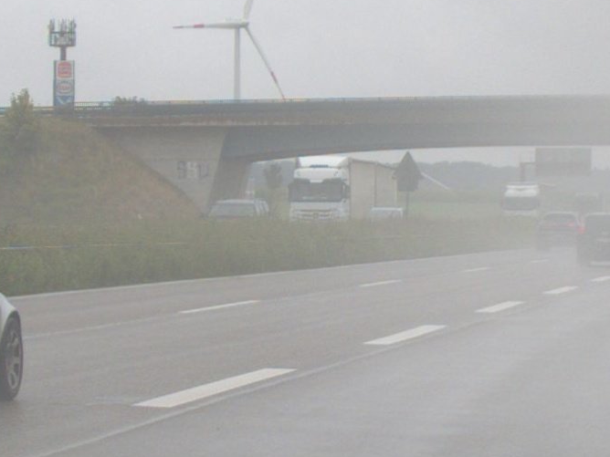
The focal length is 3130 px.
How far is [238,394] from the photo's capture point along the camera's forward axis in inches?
953

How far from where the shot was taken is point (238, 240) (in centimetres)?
6878

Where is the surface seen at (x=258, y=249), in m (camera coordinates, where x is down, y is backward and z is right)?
(0.48, -70.75, -1.05)

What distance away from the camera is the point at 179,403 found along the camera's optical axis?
22.7m

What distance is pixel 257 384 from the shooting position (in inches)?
997

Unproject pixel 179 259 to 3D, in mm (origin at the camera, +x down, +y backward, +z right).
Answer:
(609, -62090, -2491)

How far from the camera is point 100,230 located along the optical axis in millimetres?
59088

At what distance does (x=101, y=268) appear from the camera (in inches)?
2188

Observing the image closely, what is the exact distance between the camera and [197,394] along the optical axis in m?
23.9

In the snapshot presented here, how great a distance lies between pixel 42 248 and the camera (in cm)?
5207

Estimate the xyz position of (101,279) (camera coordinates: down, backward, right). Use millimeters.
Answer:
(890, -55232, -3587)

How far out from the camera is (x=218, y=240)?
67092 millimetres
